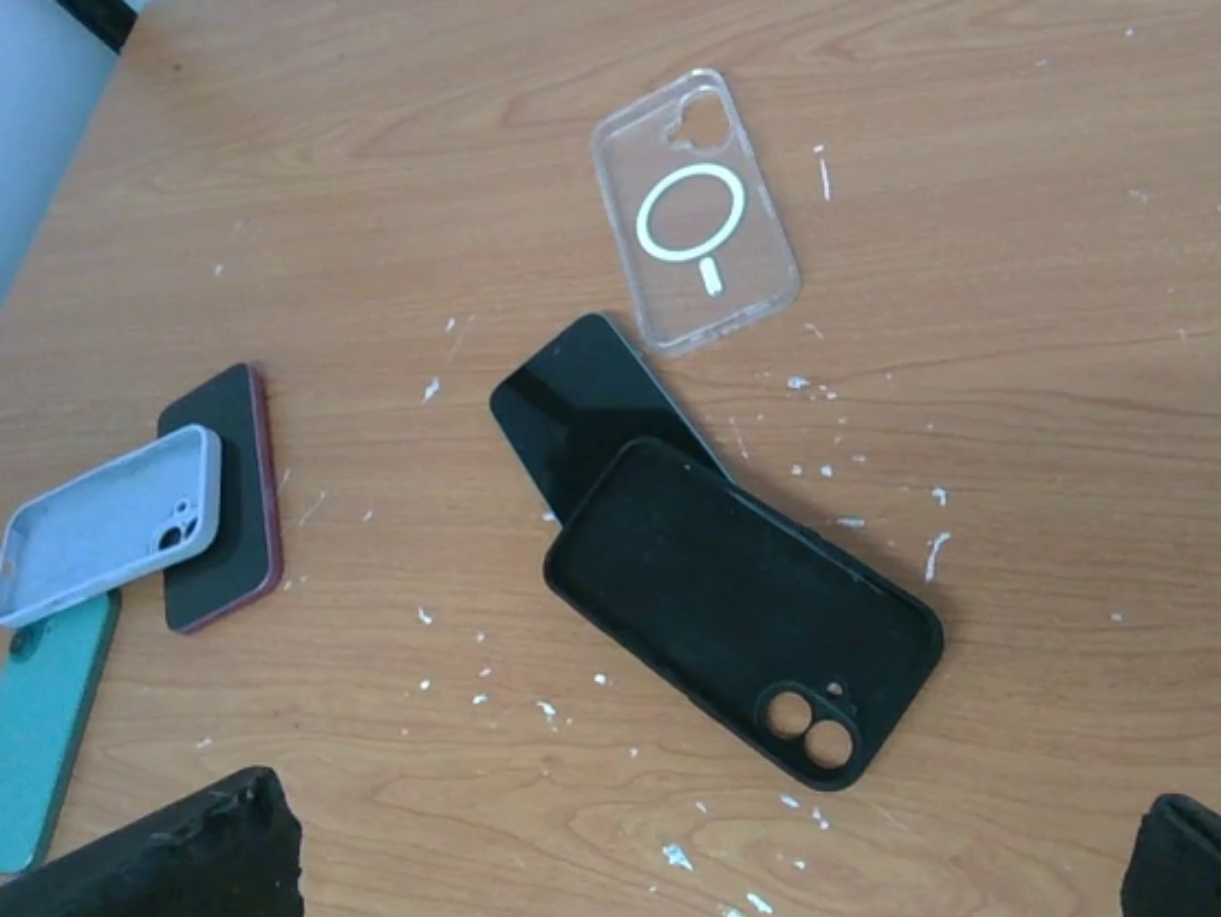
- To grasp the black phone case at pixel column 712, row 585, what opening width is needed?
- 0.076 m wide.
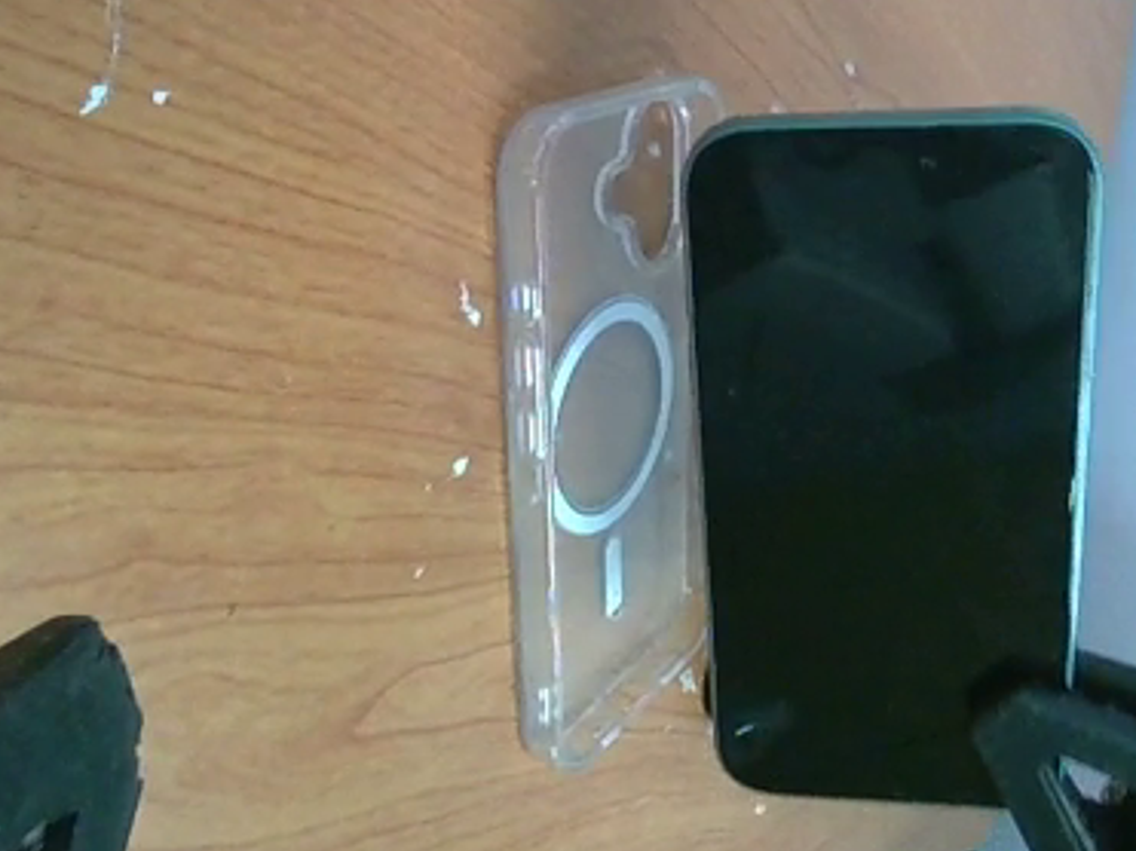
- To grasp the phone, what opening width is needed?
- 0.070 m wide.
